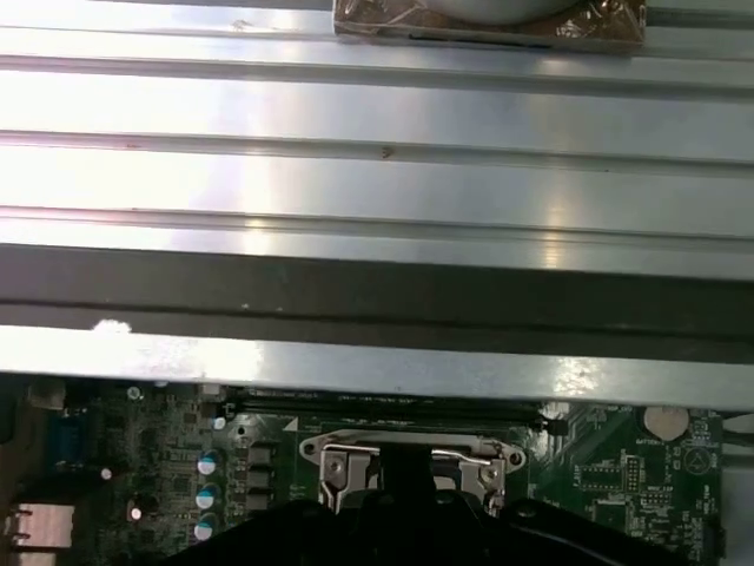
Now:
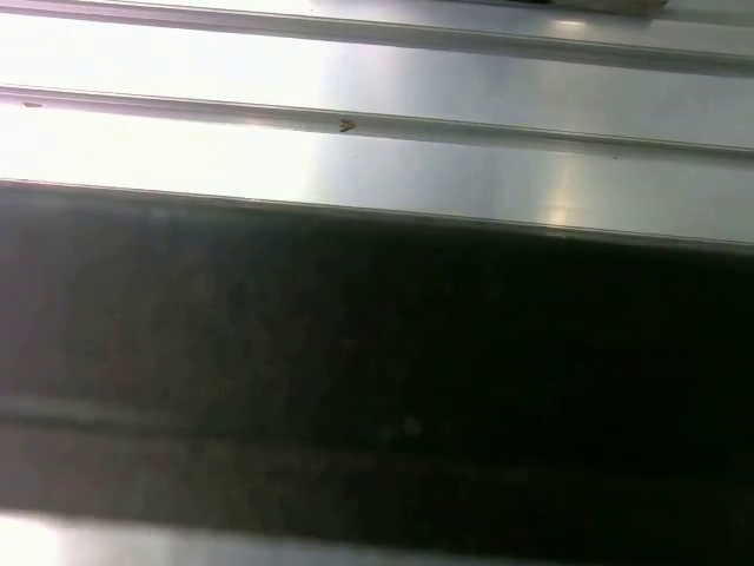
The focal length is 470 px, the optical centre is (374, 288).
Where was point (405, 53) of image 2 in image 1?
[428, 93]
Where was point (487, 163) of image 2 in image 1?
[502, 180]
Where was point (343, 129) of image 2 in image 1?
[385, 155]
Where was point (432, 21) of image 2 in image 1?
[448, 65]
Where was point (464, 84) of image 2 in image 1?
[481, 116]
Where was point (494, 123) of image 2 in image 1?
[506, 147]
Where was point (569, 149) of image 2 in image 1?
[569, 165]
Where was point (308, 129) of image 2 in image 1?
[354, 157]
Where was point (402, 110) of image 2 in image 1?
[431, 139]
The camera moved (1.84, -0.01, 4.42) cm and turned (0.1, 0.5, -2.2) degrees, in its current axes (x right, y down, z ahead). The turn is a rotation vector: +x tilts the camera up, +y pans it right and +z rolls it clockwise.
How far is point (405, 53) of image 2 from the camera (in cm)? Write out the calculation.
Match in image 1: (428, 93)
Lens distortion: small
Without the rotation = (428, 93) rotated by (-0.1, -0.5, 2.2) degrees = (431, 96)
Disparity in y = 96 − 53 = 43 px
Pixels from centre = 96 − 288 = -192 px
Depth = (focal length × move down − pixels from centre × move ahead) ÷ disparity = (470 × (-0.01) − (-192) × 4.42) ÷ 43 = (-4.7 − (-848.64)) ÷ 43 = 843.94 ÷ 43 = 19.6 cm
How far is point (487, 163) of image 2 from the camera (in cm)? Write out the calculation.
Match in image 1: (502, 180)
Lens distortion: small
Without the rotation = (502, 180) rotated by (-0.1, -0.5, 2.2) degrees = (502, 186)
Disparity in y = 186 − 163 = 23 px
Pixels from centre = 186 − 288 = -102 px
Depth = (focal length × move down − pixels from centre × move ahead) ÷ disparity = (470 × (-0.01) − (-102) × 4.42) ÷ 23 = (-4.7 − (-450.84)) ÷ 23 = 446.14 ÷ 23 = 19.4 cm
